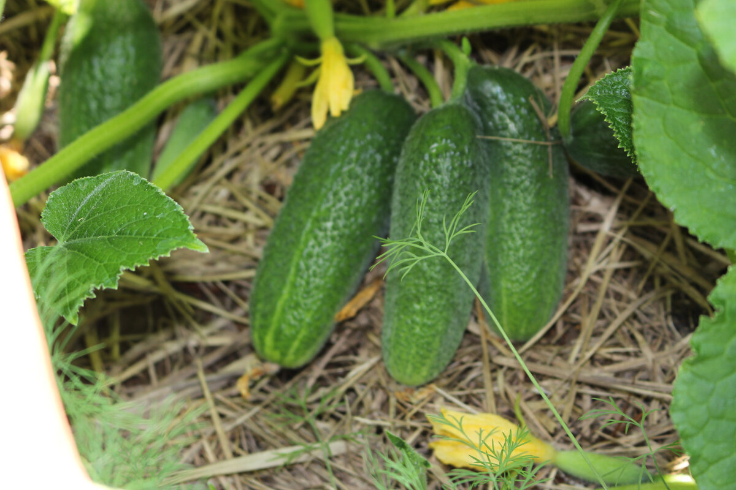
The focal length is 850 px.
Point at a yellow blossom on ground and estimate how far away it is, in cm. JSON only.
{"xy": [489, 435], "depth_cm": 34.1}
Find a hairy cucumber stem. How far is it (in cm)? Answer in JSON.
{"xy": [140, 118], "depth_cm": 38.8}
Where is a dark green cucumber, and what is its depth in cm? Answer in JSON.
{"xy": [435, 280], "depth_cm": 36.2}
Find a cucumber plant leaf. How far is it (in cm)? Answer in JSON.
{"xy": [102, 236], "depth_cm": 29.7}
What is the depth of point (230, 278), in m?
0.426
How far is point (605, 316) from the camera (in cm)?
39.5
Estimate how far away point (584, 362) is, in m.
0.383
